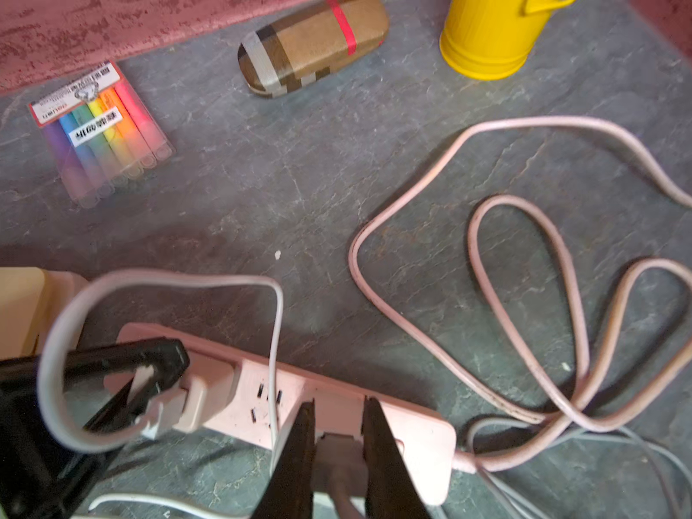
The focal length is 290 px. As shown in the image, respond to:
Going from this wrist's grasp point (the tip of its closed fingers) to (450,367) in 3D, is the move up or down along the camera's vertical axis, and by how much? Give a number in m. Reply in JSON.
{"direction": "down", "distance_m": 0.023}

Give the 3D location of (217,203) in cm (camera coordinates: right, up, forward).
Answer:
(-12.0, 4.9, 26.3)

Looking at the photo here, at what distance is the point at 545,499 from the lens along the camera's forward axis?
19.8cm

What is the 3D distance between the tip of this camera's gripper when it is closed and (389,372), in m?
0.133

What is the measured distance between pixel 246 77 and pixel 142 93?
4.96 inches

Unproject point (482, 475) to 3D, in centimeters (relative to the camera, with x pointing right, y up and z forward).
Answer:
(8.6, -12.8, 19.2)

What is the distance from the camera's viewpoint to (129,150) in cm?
26.3

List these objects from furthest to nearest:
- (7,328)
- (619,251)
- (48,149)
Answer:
(48,149) → (619,251) → (7,328)

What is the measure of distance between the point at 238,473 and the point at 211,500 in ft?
0.072

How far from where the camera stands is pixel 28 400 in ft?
0.340

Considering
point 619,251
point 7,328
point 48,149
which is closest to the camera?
point 7,328

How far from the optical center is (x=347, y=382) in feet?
0.712

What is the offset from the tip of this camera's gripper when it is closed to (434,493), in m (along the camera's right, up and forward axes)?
(0.055, -0.075, 0.075)

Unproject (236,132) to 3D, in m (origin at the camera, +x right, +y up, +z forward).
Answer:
(-0.112, 0.120, 0.287)

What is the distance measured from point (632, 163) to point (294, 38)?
1.087 ft

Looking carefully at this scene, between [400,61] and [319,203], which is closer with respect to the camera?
[319,203]

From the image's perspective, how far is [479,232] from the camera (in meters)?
0.256

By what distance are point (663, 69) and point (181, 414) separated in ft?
1.666

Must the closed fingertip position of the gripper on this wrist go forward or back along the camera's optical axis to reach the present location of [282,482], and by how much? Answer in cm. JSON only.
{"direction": "back", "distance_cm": 3.2}

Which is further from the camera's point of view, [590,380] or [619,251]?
[619,251]

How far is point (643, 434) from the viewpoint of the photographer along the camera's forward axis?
0.692 ft

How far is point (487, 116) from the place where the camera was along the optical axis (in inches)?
11.54

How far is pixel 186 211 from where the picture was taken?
26.0cm

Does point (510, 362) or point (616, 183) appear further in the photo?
point (616, 183)

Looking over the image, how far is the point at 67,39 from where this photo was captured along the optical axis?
1.014 ft

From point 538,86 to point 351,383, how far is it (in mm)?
327

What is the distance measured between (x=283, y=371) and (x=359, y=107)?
245mm
